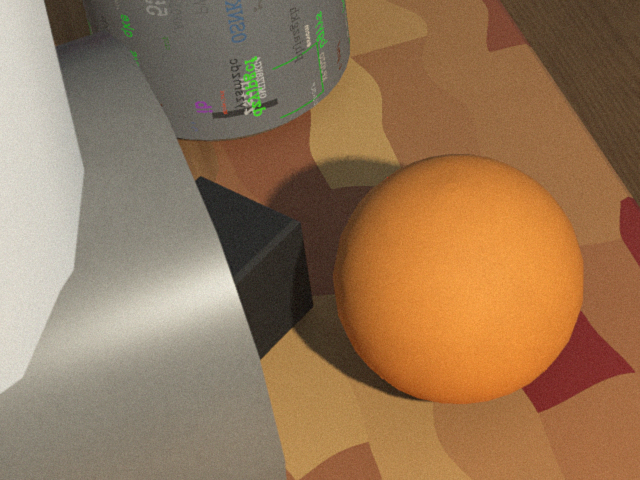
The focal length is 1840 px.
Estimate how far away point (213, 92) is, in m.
0.571
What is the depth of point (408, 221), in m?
0.465
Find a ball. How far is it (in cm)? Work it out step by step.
Pixel: (458, 279)
Edge pixels: (333, 279), (583, 279)
Apparent span = 583 - 333 = 250 px
Real span ~ 6.5 cm
Depth = focal length * real span / apparent span = 1840 * 6.5 / 250 = 47.8 cm
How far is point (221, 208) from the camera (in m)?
0.516
